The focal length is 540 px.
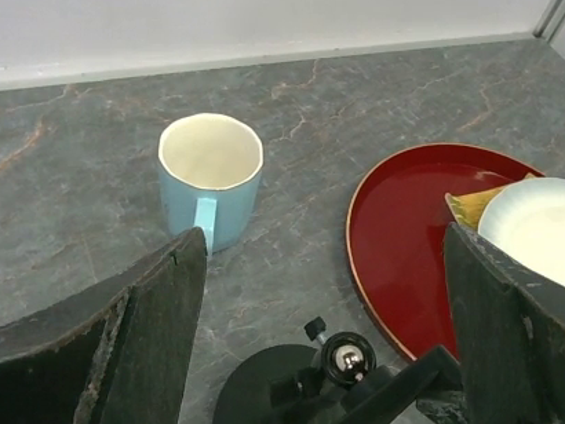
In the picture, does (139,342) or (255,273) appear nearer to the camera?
(139,342)

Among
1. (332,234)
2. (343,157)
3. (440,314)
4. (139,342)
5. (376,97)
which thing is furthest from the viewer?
(376,97)

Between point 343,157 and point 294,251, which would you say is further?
point 343,157

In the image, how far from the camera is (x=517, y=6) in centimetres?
82.2

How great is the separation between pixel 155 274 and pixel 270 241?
16.32 inches

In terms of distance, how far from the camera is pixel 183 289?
0.130 meters

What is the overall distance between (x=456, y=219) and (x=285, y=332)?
0.201m

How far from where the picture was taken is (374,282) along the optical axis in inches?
20.04

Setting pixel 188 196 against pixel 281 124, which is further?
pixel 281 124

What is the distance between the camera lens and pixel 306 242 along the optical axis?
530mm

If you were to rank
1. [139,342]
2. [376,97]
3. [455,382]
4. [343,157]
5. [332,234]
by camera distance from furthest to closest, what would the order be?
[376,97] → [343,157] → [332,234] → [455,382] → [139,342]

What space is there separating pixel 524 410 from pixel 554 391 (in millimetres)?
14

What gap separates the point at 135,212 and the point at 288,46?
333 mm

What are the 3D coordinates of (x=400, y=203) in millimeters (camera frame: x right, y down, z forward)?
(127, -10, 573)

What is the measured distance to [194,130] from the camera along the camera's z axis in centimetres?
45.5

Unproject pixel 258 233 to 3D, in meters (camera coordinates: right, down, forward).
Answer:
(-0.022, 0.020, 0.529)

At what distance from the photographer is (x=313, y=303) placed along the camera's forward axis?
49.1 centimetres

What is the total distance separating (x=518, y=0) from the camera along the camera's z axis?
81.5cm

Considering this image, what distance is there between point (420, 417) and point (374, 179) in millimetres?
239

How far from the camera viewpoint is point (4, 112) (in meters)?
0.575

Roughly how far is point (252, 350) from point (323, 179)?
20.6 cm

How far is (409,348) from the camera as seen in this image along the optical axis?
1.545ft

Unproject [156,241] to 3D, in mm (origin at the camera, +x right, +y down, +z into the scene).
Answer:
(-114, 26, 507)
